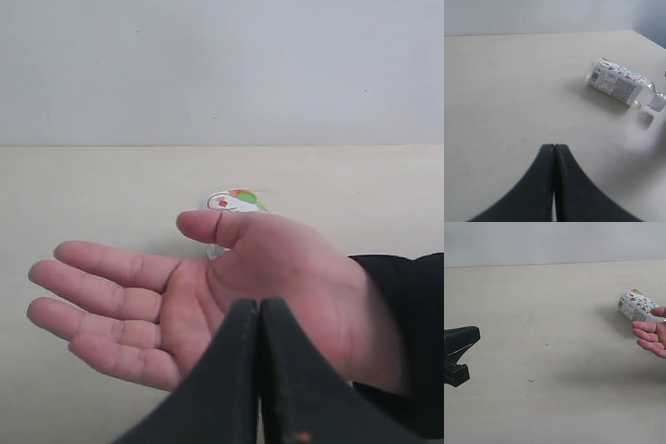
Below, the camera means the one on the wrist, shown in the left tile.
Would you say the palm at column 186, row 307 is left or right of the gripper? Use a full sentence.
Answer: Relative to the end effector, the palm at column 186, row 307 falls on the left.
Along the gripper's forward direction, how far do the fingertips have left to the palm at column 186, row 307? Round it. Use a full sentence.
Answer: Moving straight along its axis, the tool tip reaches the level of the palm at column 186, row 307 after 10 cm.
